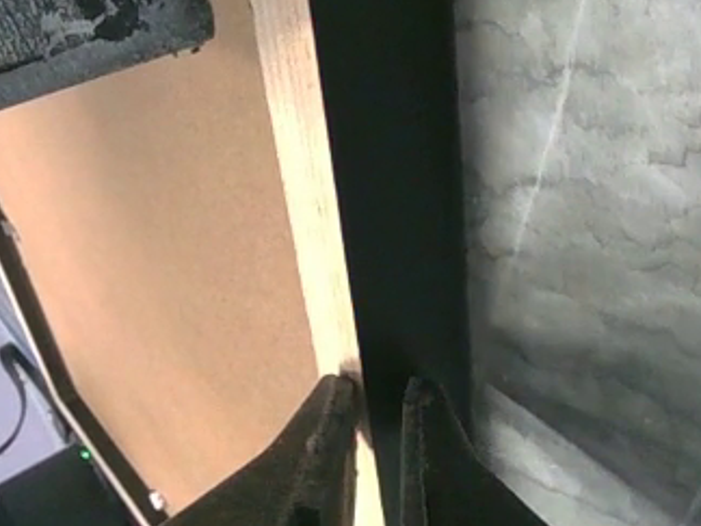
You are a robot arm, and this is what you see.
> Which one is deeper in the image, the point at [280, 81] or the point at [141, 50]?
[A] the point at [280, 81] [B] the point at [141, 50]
A
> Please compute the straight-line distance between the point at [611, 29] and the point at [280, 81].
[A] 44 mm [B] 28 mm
A
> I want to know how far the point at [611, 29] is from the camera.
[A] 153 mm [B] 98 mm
B
